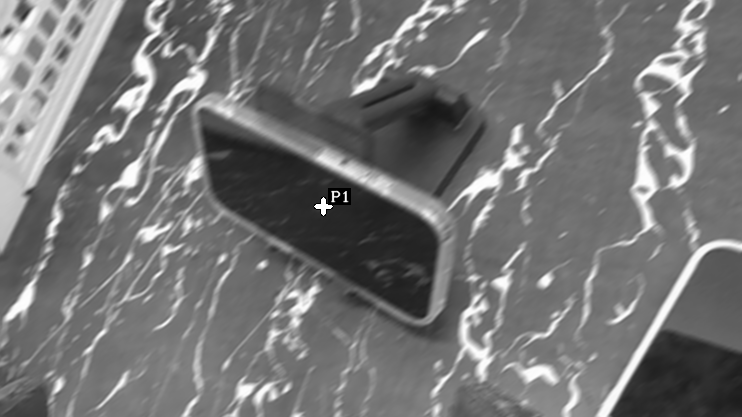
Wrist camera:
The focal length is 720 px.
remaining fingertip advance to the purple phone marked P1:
0.174 m
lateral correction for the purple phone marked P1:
right
